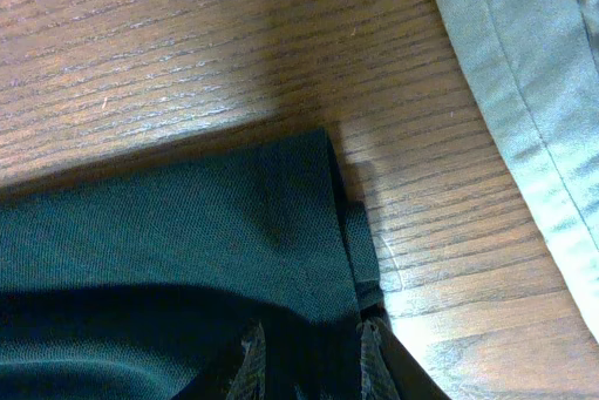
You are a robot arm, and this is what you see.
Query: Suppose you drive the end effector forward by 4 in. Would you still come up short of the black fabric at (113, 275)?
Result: nope
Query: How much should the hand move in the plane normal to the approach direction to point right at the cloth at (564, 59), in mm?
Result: It's 73 mm to the right and 65 mm up.
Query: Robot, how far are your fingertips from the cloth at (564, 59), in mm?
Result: The gap is 108 mm.
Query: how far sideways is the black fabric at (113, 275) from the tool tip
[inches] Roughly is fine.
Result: Around 3 in to the left.
